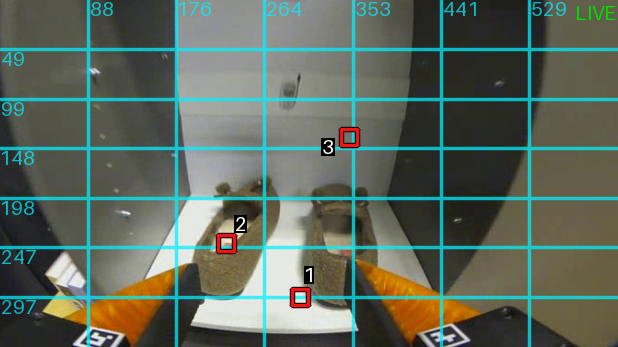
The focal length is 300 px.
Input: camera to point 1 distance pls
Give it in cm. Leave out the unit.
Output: 31.9
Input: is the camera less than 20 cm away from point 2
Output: No
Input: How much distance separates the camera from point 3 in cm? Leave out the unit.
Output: 45.8
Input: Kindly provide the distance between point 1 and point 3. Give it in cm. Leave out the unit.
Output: 27.4
